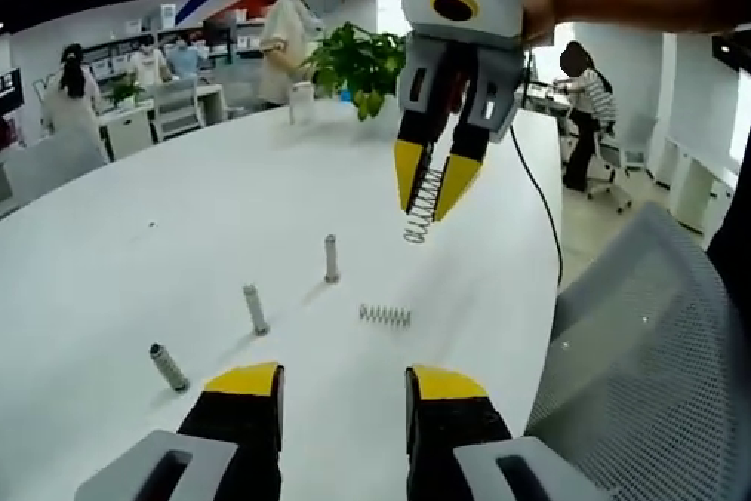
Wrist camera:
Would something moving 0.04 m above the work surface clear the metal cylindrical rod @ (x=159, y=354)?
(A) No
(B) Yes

A

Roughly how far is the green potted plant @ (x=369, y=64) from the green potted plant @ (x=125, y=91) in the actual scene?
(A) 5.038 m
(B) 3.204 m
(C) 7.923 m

B

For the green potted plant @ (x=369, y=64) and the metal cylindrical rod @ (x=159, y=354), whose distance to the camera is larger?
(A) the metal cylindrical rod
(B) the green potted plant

B

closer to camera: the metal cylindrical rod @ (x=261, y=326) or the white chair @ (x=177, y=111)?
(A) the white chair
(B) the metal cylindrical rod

B

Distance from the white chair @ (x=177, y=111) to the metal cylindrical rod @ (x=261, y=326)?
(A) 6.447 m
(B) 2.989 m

B

